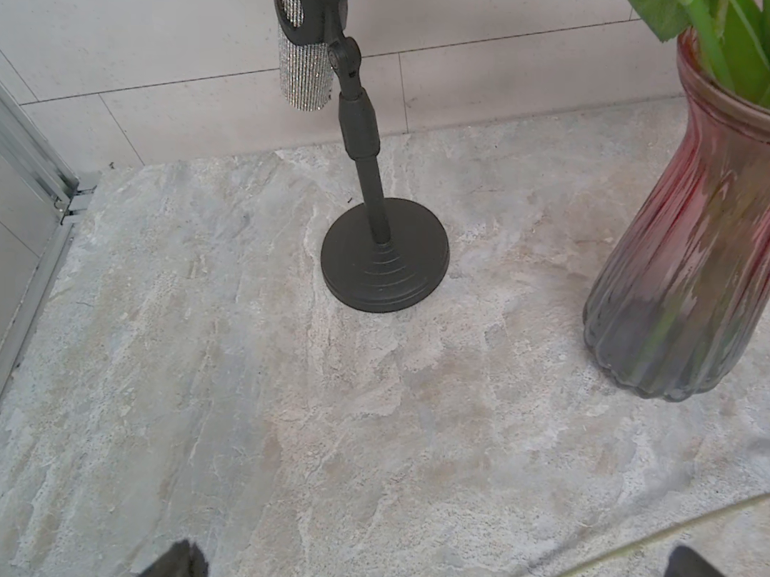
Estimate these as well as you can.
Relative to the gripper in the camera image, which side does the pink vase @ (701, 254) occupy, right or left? Right
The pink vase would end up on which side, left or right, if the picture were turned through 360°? Right
